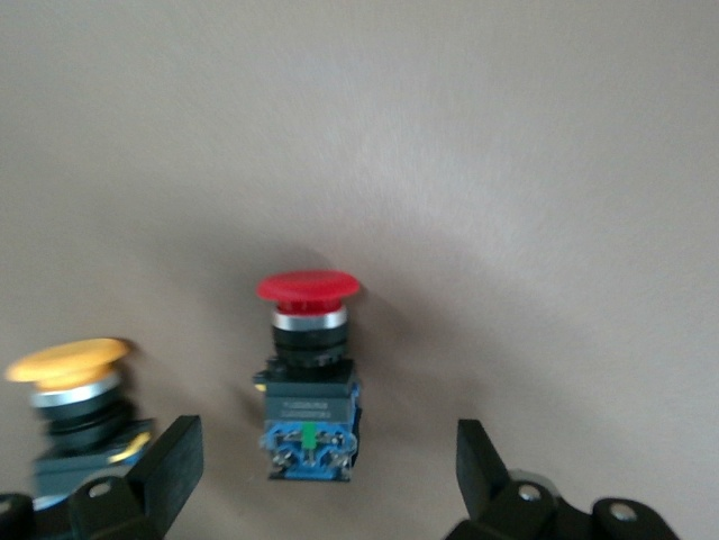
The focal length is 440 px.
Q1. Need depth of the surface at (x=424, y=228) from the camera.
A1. Measured from the camera, the surface at (x=424, y=228) is 18.1 cm away.

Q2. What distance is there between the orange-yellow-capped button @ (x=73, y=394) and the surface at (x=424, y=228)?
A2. A string stretched from the orange-yellow-capped button @ (x=73, y=394) to the surface at (x=424, y=228) would measure 15.1 cm.

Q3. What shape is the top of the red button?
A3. It is a wide, round mushroom-like cap.

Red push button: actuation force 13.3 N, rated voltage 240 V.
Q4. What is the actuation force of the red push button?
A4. The actuation force of the red push button is 13.3 N.

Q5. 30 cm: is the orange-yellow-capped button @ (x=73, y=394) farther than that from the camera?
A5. No

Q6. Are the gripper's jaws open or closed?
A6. Open

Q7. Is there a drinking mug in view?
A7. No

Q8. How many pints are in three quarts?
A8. Six pints

